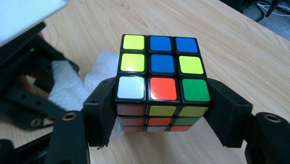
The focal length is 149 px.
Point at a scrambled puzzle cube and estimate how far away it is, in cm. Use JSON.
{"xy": [161, 83], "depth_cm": 7.8}
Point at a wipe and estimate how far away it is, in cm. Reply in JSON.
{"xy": [75, 86], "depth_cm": 13.2}
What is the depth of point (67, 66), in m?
0.134
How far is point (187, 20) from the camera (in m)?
0.295
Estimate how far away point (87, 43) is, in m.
0.253
